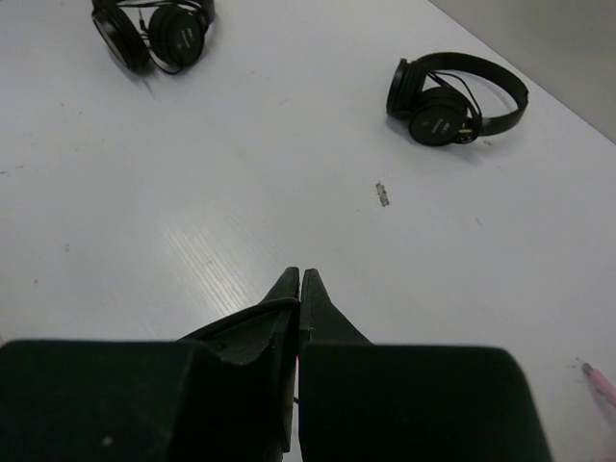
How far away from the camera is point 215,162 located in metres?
0.434

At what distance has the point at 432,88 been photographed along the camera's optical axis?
0.430 meters

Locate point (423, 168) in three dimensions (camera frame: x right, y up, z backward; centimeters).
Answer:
(13.0, 7.2, -45.6)

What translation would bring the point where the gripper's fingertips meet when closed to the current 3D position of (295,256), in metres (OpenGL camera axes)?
(-0.017, -0.010, -0.246)

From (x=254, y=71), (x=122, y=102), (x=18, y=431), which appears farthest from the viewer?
(x=254, y=71)

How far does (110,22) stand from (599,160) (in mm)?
626

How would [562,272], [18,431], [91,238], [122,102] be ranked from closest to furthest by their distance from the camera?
[18,431], [91,238], [562,272], [122,102]

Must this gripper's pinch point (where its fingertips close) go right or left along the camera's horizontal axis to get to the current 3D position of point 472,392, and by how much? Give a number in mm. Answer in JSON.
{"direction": "right", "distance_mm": 19}

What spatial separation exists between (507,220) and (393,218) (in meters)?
0.137

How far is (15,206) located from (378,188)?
1.281 ft

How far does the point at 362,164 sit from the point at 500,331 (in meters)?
0.235

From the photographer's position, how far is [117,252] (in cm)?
38.0

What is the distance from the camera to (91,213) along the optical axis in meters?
0.395

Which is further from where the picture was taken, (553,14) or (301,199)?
(553,14)

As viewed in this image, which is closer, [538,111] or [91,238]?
[91,238]

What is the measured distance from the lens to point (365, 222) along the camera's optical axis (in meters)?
0.419

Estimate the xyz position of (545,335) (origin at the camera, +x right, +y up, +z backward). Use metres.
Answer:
(0.234, -0.110, -0.383)

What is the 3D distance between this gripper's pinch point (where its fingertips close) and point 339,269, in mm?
247

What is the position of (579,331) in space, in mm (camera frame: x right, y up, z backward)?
(274, -107, -388)

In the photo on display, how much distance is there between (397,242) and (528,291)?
0.492 feet

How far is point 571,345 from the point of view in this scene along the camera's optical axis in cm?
38.1

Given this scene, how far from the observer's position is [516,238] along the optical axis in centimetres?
42.8

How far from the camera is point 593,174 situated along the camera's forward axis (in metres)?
0.476

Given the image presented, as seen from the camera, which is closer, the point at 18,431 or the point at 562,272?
the point at 18,431

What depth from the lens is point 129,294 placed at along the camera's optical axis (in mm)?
364

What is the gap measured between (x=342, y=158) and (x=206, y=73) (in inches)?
8.39

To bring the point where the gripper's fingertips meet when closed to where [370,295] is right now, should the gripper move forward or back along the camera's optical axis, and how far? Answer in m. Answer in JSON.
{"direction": "forward", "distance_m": 0.236}
